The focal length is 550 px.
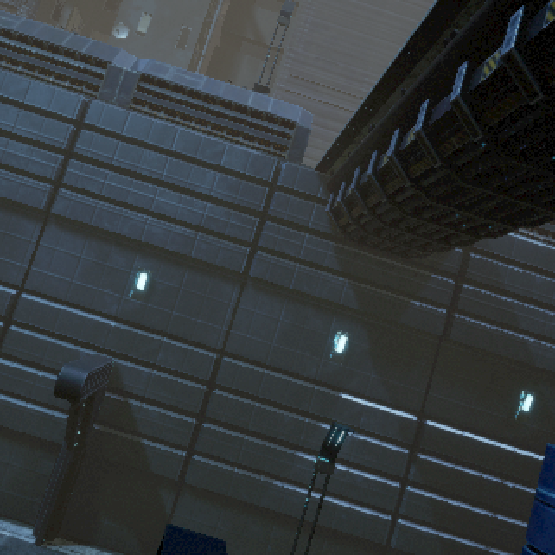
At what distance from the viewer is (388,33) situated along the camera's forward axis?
1140 inches

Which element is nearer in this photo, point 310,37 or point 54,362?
point 54,362

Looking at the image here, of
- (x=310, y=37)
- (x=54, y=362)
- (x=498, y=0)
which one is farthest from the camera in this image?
(x=310, y=37)

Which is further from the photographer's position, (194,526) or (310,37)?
(310,37)

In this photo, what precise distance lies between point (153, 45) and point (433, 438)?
23818 mm

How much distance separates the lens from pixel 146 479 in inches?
604

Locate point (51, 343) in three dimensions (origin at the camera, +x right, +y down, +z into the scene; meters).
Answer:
(-6.36, 1.81, 15.05)

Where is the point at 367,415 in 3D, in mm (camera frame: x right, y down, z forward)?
(2473, 3881, 16091)

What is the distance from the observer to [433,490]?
53.8 feet

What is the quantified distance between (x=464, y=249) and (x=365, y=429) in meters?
6.12

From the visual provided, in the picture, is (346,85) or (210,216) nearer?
(210,216)

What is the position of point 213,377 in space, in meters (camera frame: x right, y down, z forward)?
(-1.91, 2.87, 16.00)

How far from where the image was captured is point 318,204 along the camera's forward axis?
16395 millimetres

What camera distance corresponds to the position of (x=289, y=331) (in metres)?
16.2

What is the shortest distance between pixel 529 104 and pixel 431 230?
20.7ft

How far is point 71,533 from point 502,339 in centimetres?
1332

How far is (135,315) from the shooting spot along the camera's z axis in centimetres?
1562

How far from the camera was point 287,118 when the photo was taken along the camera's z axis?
1695cm

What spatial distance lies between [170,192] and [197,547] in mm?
13696

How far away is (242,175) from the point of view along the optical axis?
53.0 feet

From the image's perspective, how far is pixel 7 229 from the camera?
15.3 metres

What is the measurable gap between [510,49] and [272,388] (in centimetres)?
1138

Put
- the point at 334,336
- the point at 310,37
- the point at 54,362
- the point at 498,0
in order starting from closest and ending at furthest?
the point at 498,0, the point at 54,362, the point at 334,336, the point at 310,37
